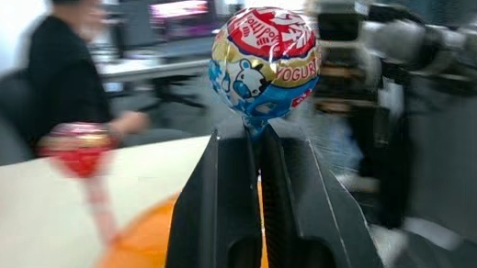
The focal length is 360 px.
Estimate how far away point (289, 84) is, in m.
0.077
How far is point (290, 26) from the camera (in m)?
0.079
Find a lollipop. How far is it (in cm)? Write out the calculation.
Pixel: (265, 61)
Edges: (221, 99), (308, 23)
Size in pixels = √((308 - 221)² + (99 - 23)²) = 116 px
Actual size ≈ 2.6 cm
Distance = focal length × actual size / size in pixels = 360 × 2.6 / 116 = 8.1 cm
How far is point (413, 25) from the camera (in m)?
0.338
